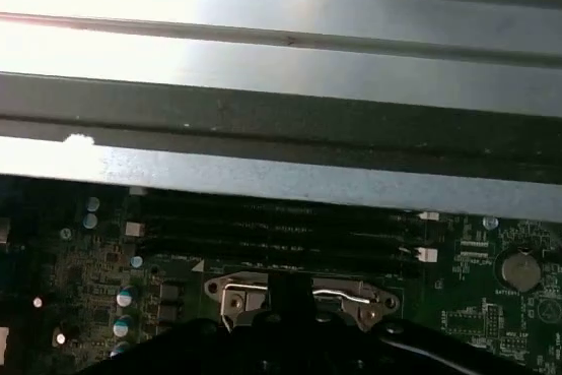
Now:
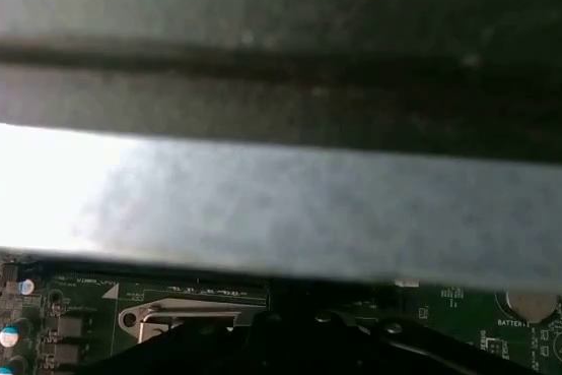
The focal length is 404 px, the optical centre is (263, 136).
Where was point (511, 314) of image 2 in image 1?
[506, 285]
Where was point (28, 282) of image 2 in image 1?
[138, 257]
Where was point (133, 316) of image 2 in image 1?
[215, 285]
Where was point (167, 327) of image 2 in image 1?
[244, 293]
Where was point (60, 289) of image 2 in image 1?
[158, 264]
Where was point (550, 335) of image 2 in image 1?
[535, 302]
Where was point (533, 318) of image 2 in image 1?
[522, 288]
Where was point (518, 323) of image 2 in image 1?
[511, 292]
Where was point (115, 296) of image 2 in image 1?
[201, 269]
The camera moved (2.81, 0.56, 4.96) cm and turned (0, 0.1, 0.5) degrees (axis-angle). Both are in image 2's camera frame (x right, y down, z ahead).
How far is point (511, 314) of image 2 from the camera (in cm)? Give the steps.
Match in image 1: (506, 285)
Lens distortion: small
Without the rotation = (506, 285) rotated by (0, -0.1, -0.5) degrees = (506, 283)
Shift in y = 283 - 314 = -31 px
Pixels from centre = 283 - 136 = 147 px
Depth = (focal length * move down - pixels from centre * move ahead) / shift = (404 * 0.56 - 147 * 4.96) / (-31) = (226.24 - 729.12) / (-31) = -502.88 / (-31) = 16.2 cm
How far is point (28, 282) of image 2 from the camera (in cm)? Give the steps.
Match in image 1: (138, 257)
Lens distortion: small
Without the rotation = (138, 257) rotated by (0, -0.1, -0.5) degrees = (138, 258)
Shift in x = 138 - 28 = 110 px
Pixels from centre = 138 - 263 = -125 px
Depth = (focal length * move right - pixels from centre * move ahead) / shift = (404 * 2.81 - (-125) * 4.96) / 110 = (1135.24 - (-620)) / 110 = 1755.24 / 110 = 16.0 cm
